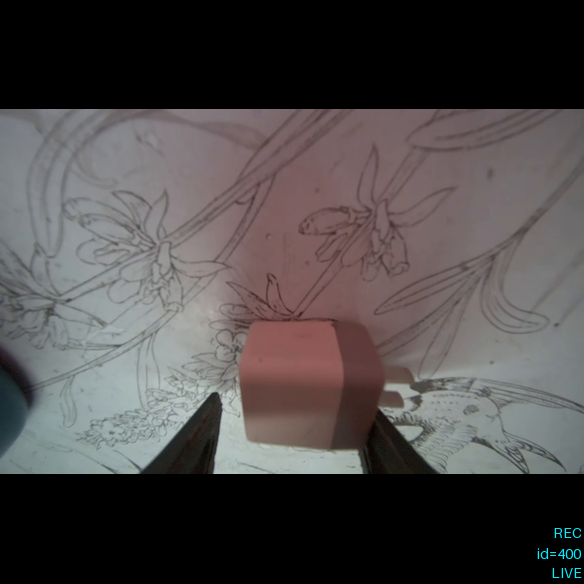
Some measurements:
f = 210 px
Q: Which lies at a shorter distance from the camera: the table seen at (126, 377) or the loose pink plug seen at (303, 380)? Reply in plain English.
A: The closer one is the loose pink plug.
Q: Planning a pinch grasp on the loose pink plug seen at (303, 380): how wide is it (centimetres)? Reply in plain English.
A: Around 4.4 cm, I'd say.
